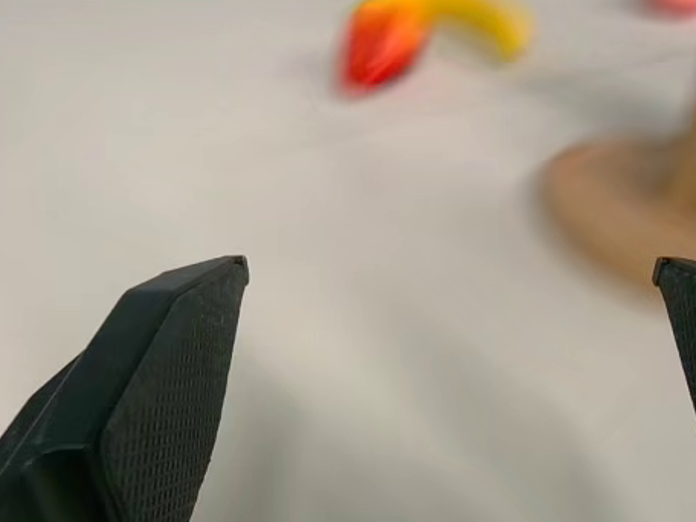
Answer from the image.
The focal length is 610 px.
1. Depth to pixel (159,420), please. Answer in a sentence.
From the lens, pixel (159,420) is about 70 mm away.
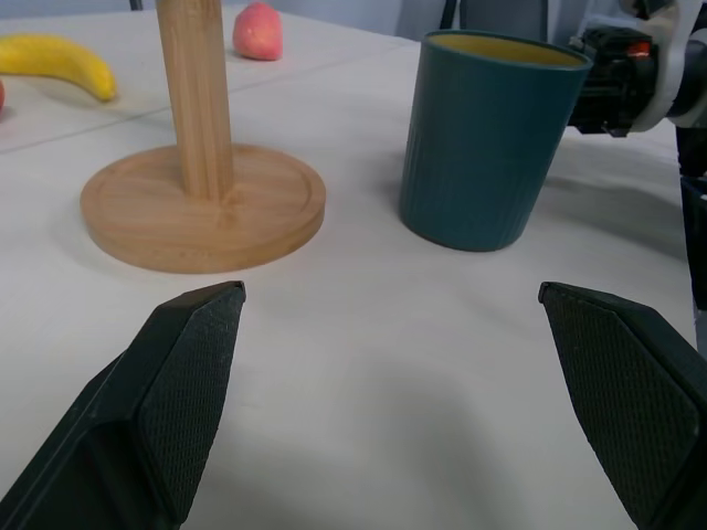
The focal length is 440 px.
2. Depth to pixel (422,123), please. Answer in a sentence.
From the lens, pixel (422,123) is about 214 mm away.
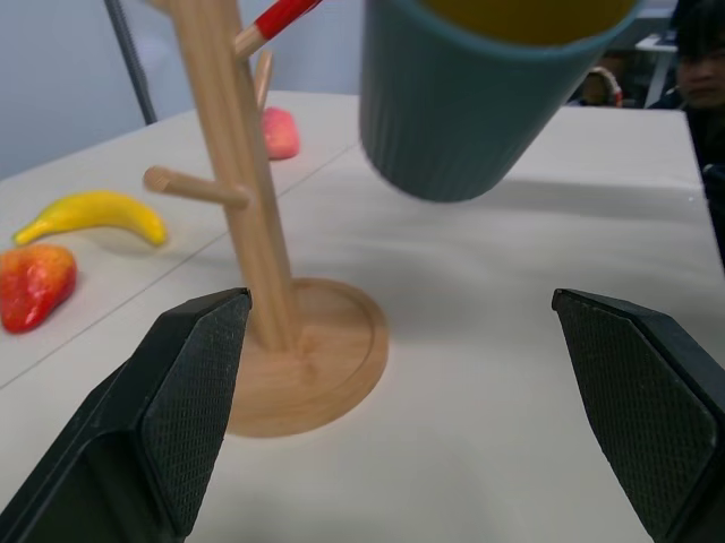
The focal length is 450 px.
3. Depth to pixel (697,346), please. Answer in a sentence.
From the lens, pixel (697,346) is about 70 mm away.
